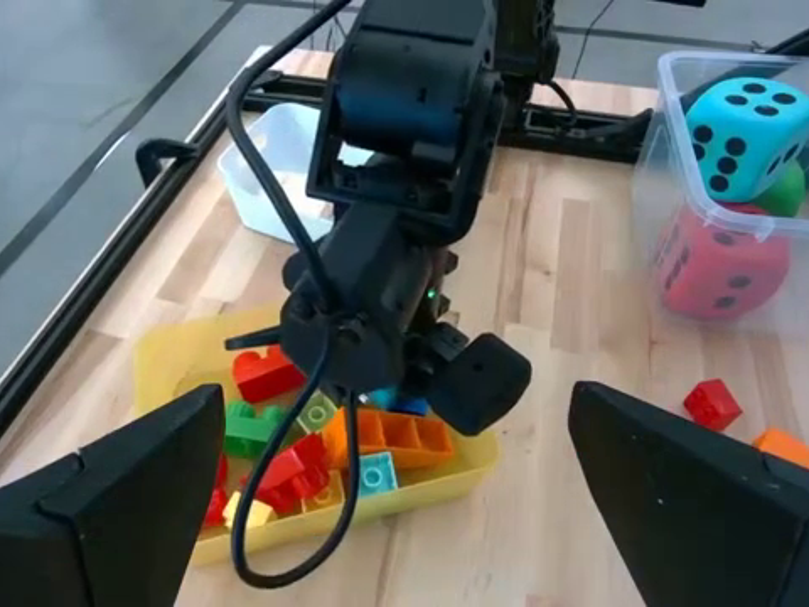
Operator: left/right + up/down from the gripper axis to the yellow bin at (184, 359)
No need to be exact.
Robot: Left 16 centimeters / down 15 centimeters.
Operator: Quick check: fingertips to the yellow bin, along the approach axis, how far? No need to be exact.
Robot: 35 centimeters.
